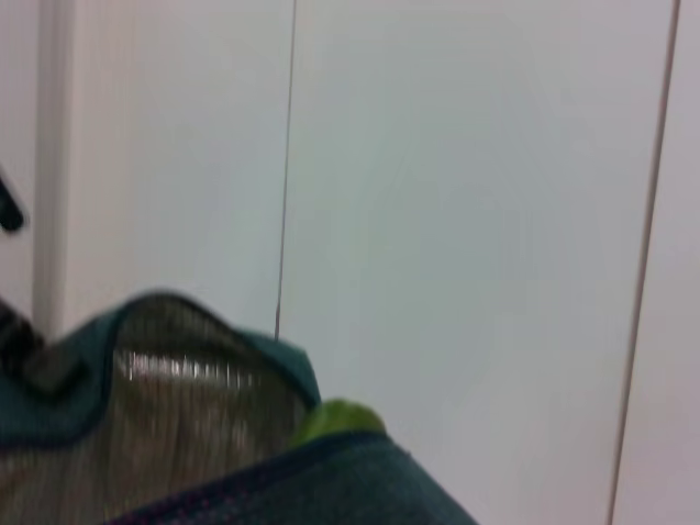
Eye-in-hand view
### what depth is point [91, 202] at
111.5 cm

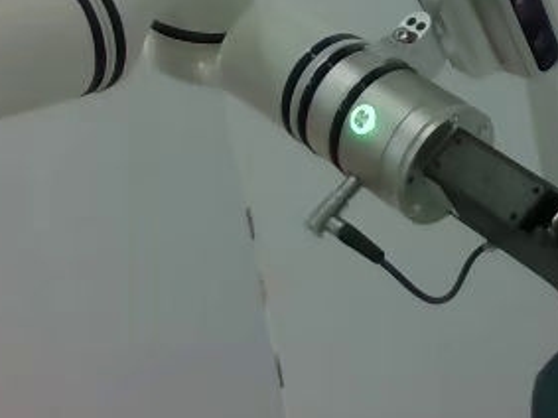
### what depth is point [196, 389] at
155.8 cm

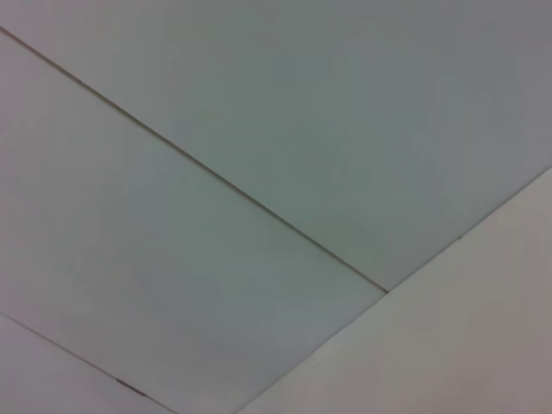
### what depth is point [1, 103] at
45.4 cm

